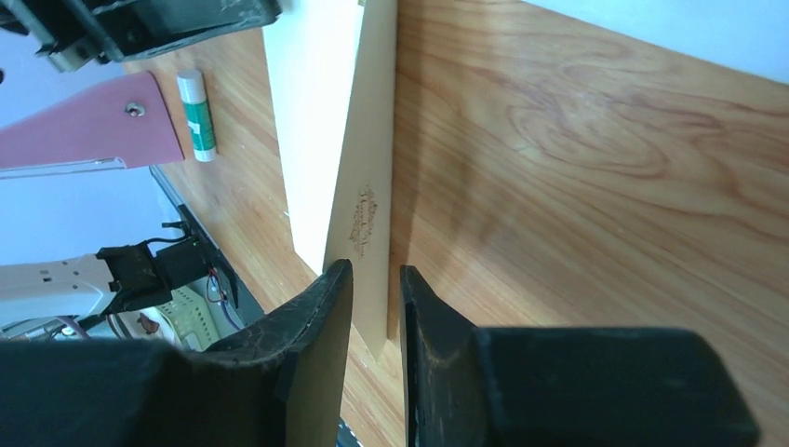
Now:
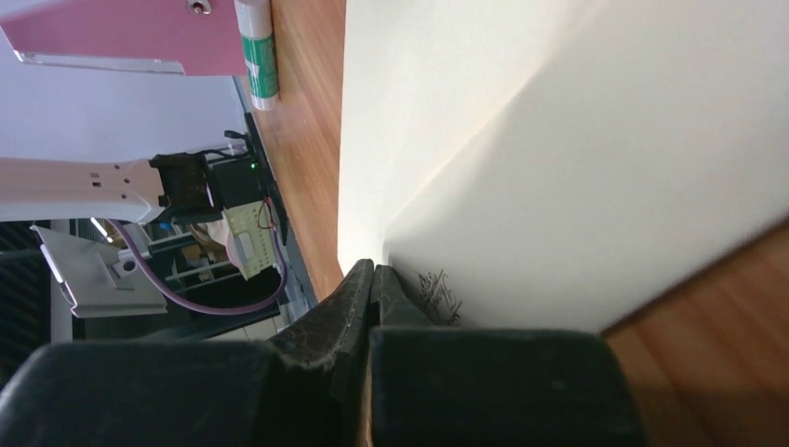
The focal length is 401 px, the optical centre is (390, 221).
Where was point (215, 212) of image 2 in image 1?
[165, 292]
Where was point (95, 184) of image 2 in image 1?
[46, 280]
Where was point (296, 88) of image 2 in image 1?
[232, 125]
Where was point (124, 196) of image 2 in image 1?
[75, 287]
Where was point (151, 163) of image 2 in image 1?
[97, 256]
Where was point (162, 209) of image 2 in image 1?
[113, 294]
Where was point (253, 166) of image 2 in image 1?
[195, 244]
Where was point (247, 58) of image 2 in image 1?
[190, 119]
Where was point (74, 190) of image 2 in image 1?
[26, 286]
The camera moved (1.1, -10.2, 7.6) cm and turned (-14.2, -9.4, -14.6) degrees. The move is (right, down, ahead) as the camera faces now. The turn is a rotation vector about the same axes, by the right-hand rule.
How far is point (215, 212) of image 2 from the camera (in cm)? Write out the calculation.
Same point in image 1: (165, 292)
Lens distortion: small
Without the rotation = (165, 292) rotated by (14.2, 9.4, 14.6) degrees = (246, 144)
Shift in y = 144 - 212 = -68 px
Pixels from centre = 144 - 221 = -77 px
Depth = (focal length × move down - pixels from centre × move ahead) / shift = (401 × (-10.2) - (-77) × 7.6) / (-68) = (-4090.2 - (-585.2)) / (-68) = -3505 / (-68) = 51.5 cm
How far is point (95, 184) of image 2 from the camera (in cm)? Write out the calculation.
Same point in image 1: (46, 280)
Lens distortion: small
Without the rotation = (46, 280) rotated by (14.2, 9.4, 14.6) degrees = (150, 107)
Shift in y = 107 - 184 = -77 px
Pixels from centre = 107 - 221 = -114 px
Depth = (focal length × move down - pixels from centre × move ahead) / shift = (401 × (-10.2) - (-114) × 7.6) / (-77) = (-4090.2 - (-866.4)) / (-77) = -3223.8 / (-77) = 41.9 cm
